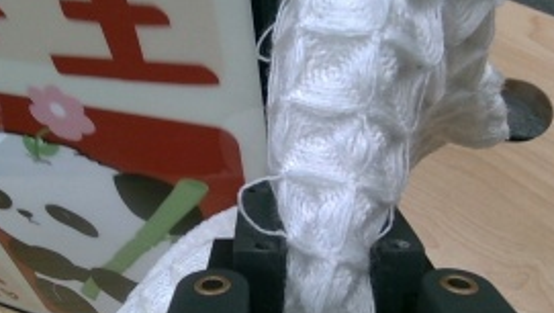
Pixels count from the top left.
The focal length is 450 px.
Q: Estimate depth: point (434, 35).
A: 7.8 cm
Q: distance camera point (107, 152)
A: 14.1 cm
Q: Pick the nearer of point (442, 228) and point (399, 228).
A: point (399, 228)
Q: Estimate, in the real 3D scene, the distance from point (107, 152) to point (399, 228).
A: 9.7 cm
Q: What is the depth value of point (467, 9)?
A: 8.3 cm
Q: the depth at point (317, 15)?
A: 7.5 cm
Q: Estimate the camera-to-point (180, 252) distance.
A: 9.4 cm
